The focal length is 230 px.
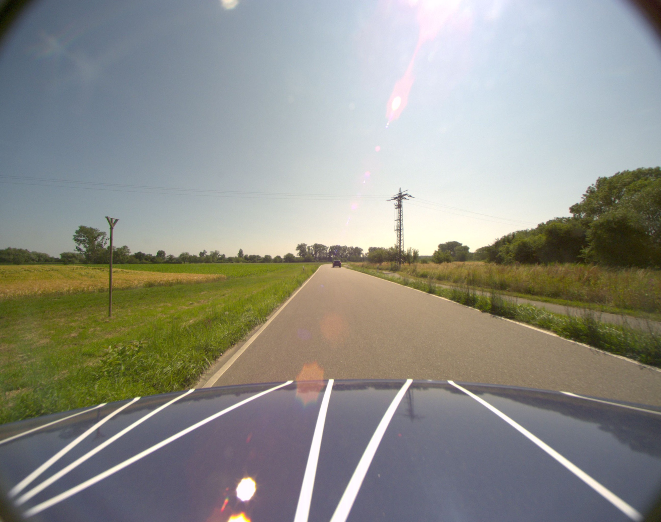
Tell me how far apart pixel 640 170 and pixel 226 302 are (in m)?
64.1

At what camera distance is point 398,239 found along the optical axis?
39661 mm

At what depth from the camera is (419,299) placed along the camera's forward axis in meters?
9.43

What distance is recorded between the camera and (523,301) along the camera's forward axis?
945 cm

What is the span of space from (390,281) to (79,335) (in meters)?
15.8

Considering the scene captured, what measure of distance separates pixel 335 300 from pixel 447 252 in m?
59.4

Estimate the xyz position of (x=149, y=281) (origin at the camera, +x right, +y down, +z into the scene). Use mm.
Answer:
(-14605, 1416, 18623)

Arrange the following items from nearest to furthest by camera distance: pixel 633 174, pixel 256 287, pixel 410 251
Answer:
pixel 256 287, pixel 633 174, pixel 410 251

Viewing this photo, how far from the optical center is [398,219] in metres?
39.1

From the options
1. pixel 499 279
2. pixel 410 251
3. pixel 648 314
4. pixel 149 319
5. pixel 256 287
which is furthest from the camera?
pixel 410 251

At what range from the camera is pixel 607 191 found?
38927mm

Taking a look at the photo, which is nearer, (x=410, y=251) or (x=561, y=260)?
(x=561, y=260)

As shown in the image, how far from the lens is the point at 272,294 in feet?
32.8

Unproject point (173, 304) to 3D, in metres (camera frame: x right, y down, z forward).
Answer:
(-8.62, 2.23, 12.60)

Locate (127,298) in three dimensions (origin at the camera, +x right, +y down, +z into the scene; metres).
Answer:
(-12.29, 2.12, 13.93)

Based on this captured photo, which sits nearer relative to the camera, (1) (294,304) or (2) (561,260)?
(1) (294,304)

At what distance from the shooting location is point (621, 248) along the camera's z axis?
94.0ft

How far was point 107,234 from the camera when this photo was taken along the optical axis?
9.02 m

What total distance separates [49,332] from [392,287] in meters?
14.6

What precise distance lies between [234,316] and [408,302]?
610cm

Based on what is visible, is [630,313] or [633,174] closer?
[630,313]

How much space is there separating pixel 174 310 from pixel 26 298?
9.97m

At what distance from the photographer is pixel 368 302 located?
8.89 meters
